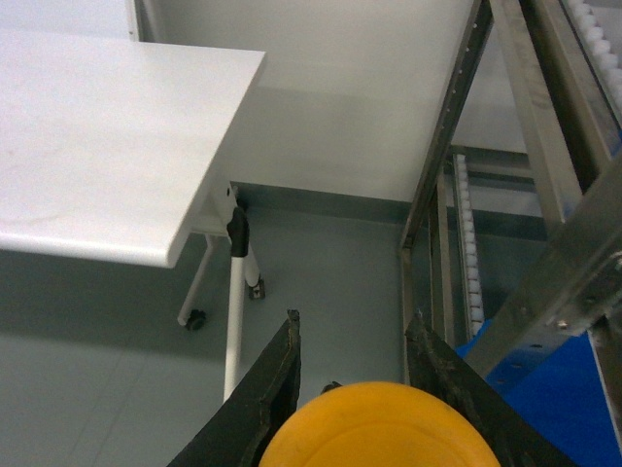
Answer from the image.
**Question:** Depth to the yellow button seen at 379,429, please. Reply in plain English.
**Answer:** I'd say 6.3 cm.

**Question:** What distance is the surface at 435,436 from the camera at? Reply in plain English.
**Answer:** Roughly 6.2 cm.

**Question:** What is the range offset of the surface at 186,329 behind the surface at 235,82? Reply in plain English.
**Answer:** Roughly 50.4 cm.

**Question:** Depth of the surface at 556,122 from the viewer? Reply in plain English.
**Answer:** The surface at 556,122 sits about 46.3 cm away.

